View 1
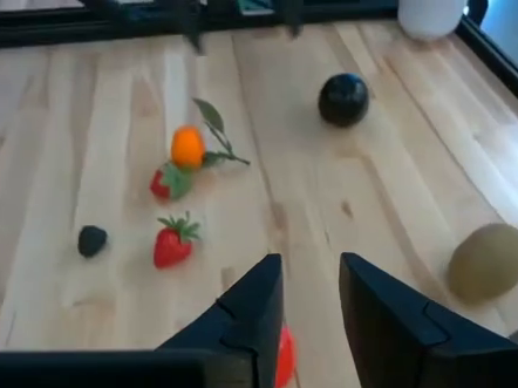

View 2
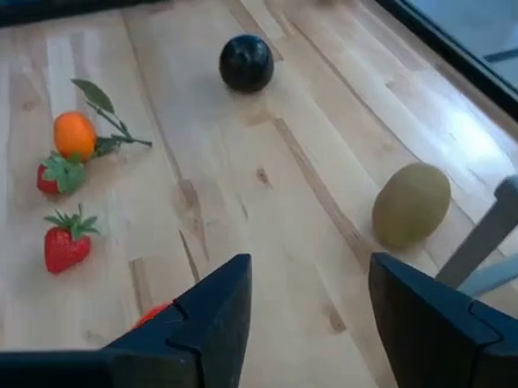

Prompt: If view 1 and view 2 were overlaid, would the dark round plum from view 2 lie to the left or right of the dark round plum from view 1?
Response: left

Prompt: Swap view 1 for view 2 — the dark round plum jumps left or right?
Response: left

